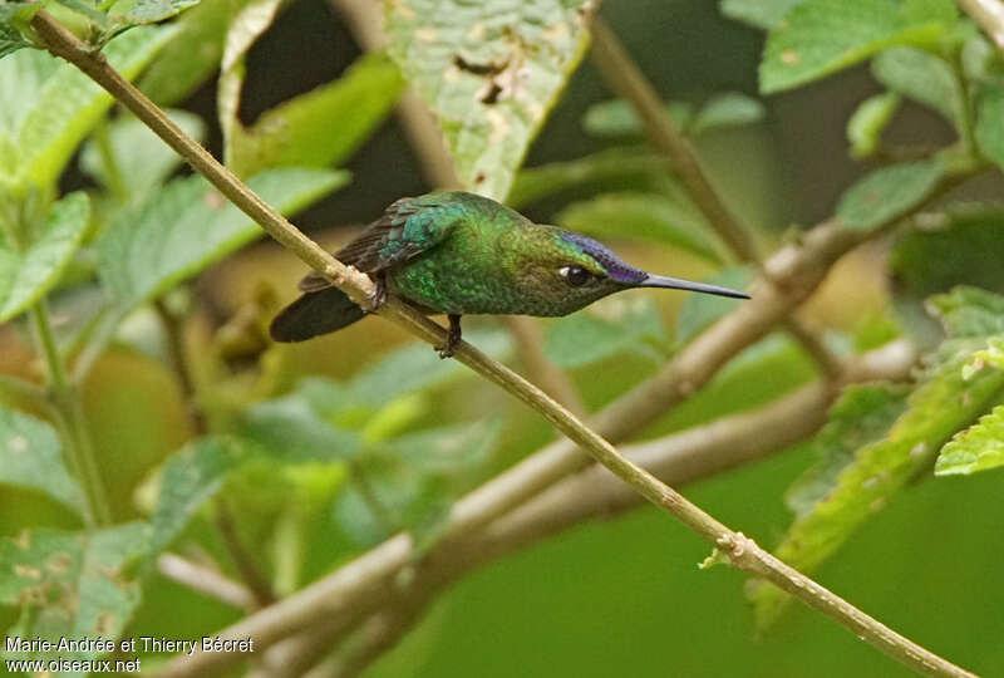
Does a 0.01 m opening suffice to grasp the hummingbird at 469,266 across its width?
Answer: No.
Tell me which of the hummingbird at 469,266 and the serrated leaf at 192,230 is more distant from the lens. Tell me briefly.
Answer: The serrated leaf, I'd say.
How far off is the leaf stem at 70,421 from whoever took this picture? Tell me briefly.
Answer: It's about 0.44 m away.
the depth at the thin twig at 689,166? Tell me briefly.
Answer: Approximately 0.47 m.
